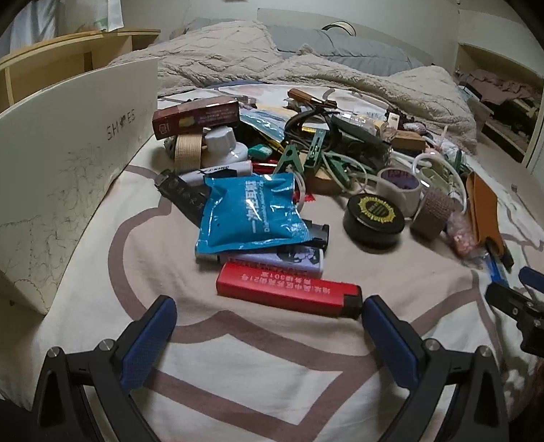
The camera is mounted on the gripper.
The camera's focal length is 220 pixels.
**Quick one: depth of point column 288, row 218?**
14.2 centimeters

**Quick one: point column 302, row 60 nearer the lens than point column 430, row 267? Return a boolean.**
false

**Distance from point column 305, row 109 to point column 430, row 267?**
30.0 centimeters

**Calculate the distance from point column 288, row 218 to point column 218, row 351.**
8.9 centimeters

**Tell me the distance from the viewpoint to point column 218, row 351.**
8.9 centimeters

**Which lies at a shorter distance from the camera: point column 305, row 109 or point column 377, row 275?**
point column 377, row 275

